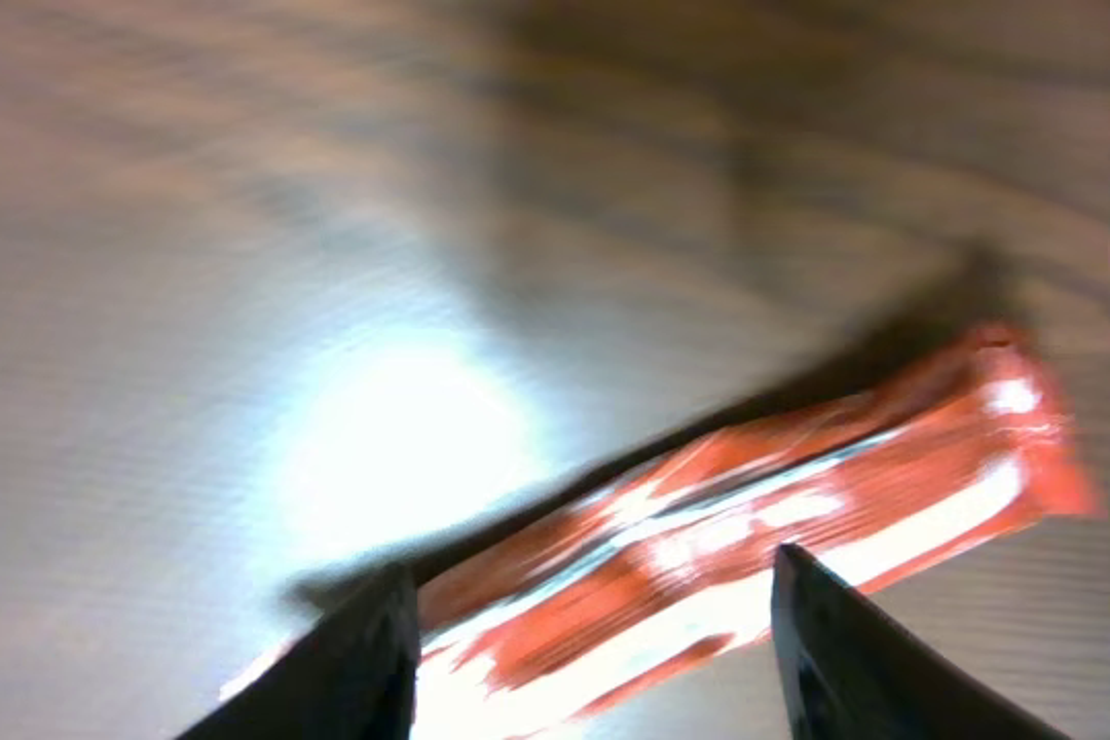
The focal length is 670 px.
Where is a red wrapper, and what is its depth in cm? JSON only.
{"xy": [891, 475], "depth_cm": 14.1}
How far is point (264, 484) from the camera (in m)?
0.15
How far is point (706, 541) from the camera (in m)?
0.14
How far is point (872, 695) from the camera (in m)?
0.06
